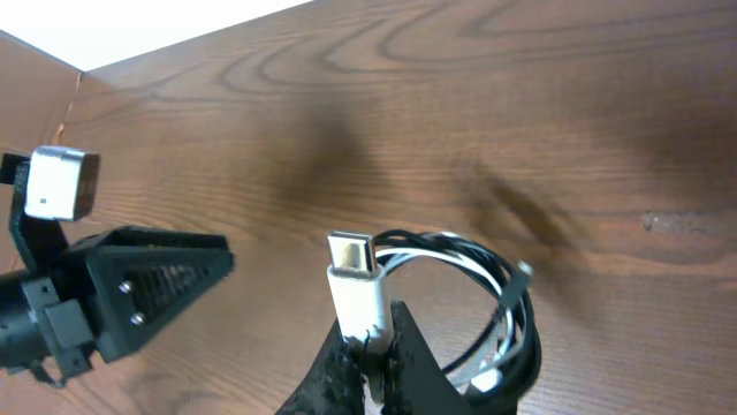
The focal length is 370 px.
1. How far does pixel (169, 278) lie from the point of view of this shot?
The depth is 23.2 centimetres.
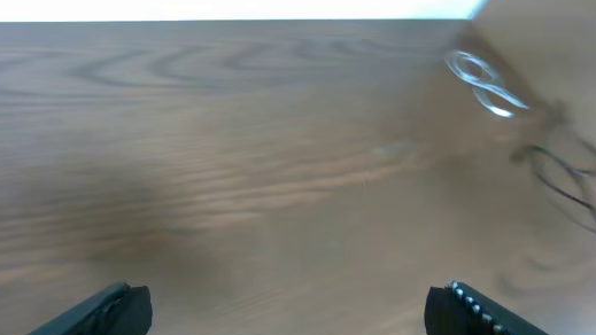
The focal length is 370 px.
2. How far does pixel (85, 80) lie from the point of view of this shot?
The depth is 45.0 centimetres.
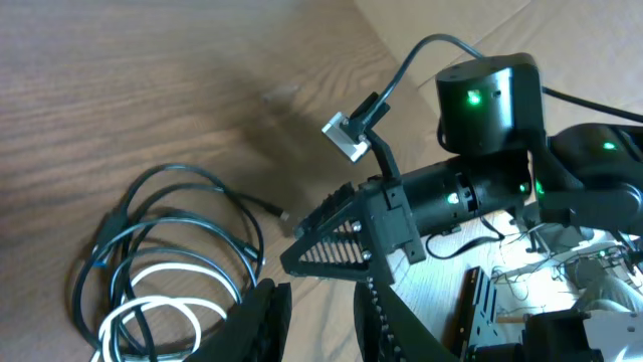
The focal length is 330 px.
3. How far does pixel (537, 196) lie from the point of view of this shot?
The depth is 24.3 centimetres.
